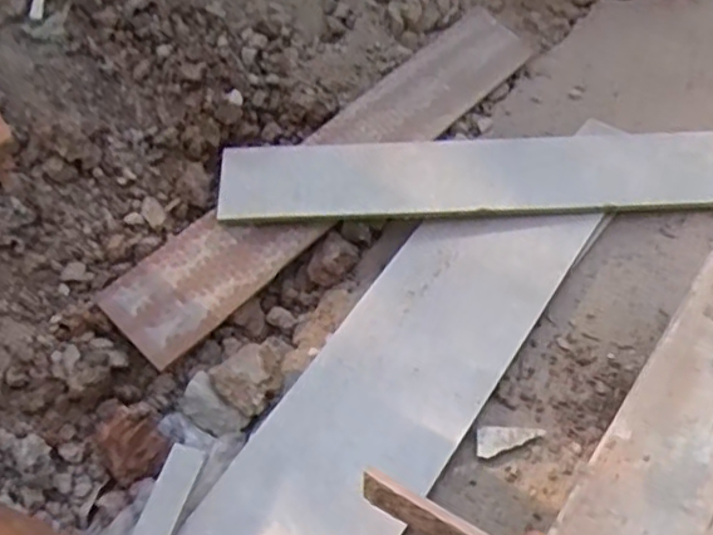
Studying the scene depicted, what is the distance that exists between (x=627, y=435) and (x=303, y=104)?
501 mm

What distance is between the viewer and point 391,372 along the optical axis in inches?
26.74

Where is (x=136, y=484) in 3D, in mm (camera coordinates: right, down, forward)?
(-198, 195, 665)

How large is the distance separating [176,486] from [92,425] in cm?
12.1

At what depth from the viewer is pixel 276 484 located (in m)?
0.626

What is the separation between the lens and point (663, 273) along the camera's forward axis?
29.09 inches

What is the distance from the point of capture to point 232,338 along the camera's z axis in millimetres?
757

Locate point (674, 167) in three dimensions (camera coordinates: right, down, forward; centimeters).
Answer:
(33.6, -10.5, 77.4)

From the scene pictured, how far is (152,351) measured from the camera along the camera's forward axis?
70.4cm

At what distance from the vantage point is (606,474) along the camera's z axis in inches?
20.60

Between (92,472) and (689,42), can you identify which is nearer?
(92,472)

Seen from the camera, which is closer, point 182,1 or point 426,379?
point 426,379

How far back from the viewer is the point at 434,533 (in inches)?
19.51

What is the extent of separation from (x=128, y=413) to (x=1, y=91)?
36.0 centimetres

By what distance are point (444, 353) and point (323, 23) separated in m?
0.469

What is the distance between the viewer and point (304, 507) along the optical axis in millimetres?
613

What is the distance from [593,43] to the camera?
955 mm

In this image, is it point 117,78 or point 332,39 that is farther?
point 332,39

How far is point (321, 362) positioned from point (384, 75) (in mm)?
382

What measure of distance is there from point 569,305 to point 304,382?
0.889 ft

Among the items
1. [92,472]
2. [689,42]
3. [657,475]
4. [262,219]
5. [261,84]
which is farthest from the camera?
[689,42]

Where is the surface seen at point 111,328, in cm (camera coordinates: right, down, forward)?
(-23.8, 5.9, 71.8)

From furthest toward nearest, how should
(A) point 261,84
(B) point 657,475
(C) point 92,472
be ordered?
1. (A) point 261,84
2. (C) point 92,472
3. (B) point 657,475
